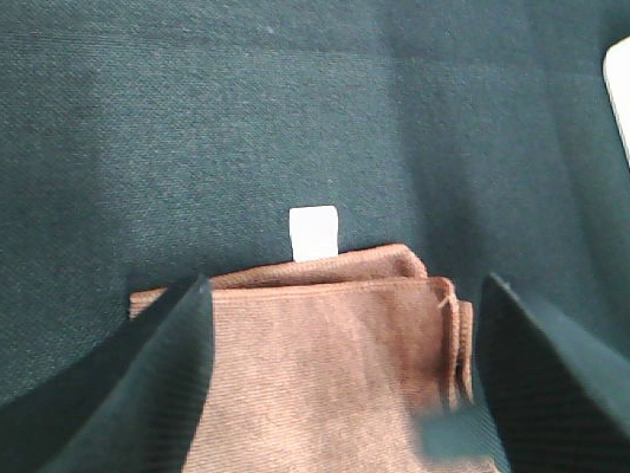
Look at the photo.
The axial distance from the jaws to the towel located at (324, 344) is 13.1 centimeters.
